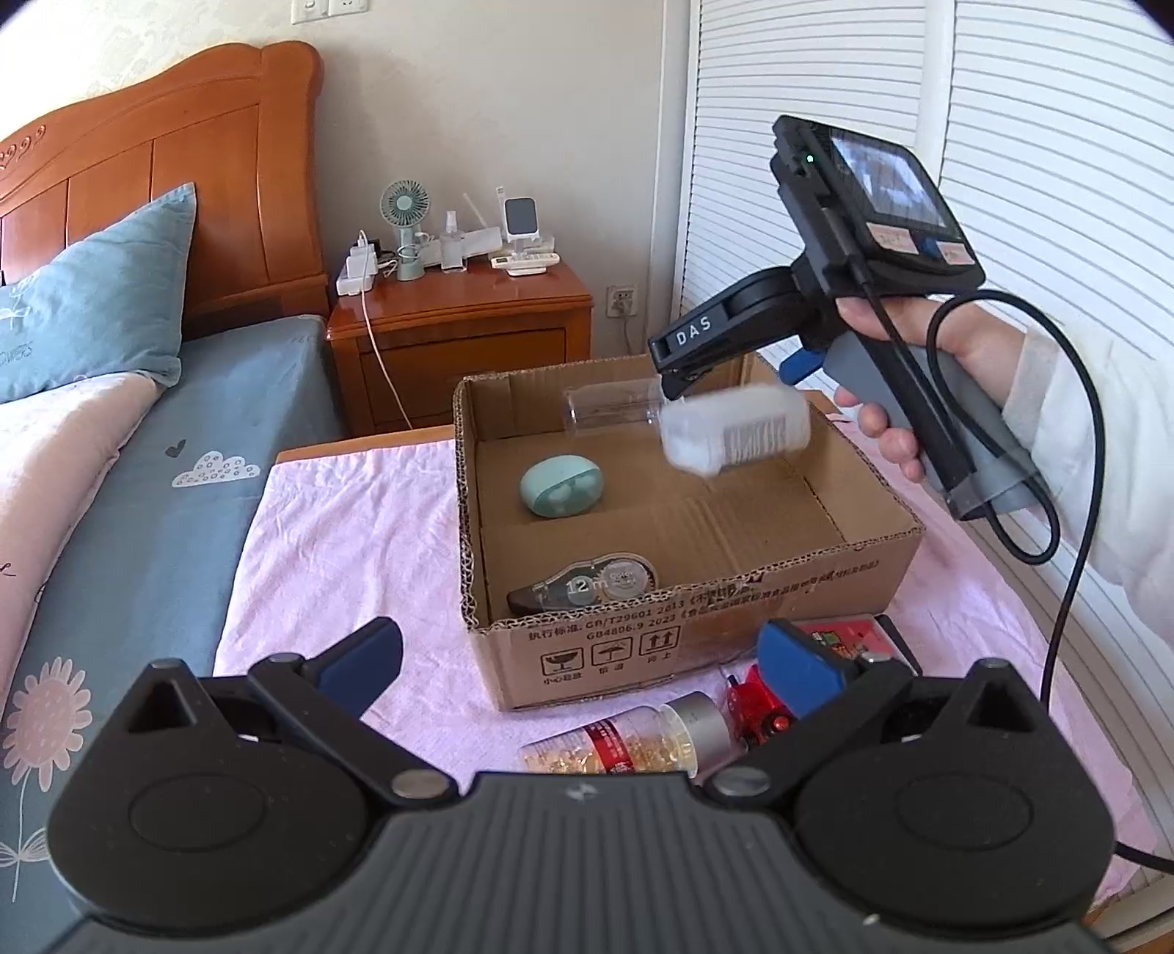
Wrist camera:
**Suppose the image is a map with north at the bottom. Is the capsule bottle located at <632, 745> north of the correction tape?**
Yes.

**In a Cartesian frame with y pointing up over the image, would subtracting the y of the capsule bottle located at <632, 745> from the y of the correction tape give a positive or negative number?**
Positive.

